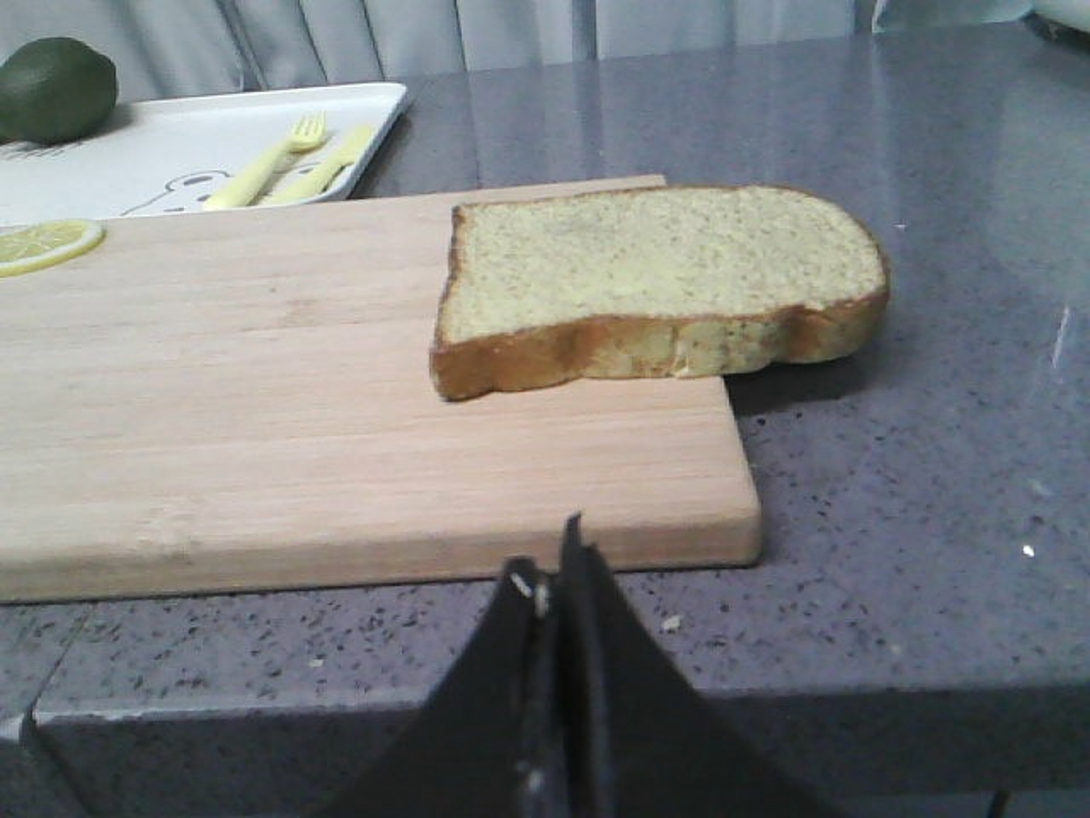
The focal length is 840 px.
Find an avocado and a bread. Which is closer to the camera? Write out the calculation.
Avocado: at (58, 86), depth ≈ 57.9 cm
Bread: at (649, 282), depth ≈ 26.5 cm
Depths: 26.5 < 57.9
Answer: bread
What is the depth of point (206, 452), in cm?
23.4
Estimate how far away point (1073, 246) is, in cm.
33.2
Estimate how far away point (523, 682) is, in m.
0.082
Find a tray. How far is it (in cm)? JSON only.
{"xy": [160, 154], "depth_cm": 55.7}
